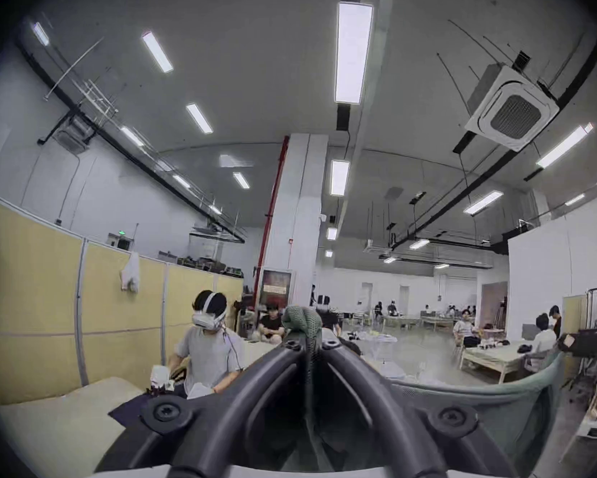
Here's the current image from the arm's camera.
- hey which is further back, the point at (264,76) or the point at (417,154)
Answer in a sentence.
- I think the point at (417,154).
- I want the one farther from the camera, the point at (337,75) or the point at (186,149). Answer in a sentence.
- That would be the point at (186,149).
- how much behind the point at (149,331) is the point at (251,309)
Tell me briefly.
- Around 2.46 m deeper.
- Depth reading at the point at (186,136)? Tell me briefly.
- Estimated at 5.41 m.
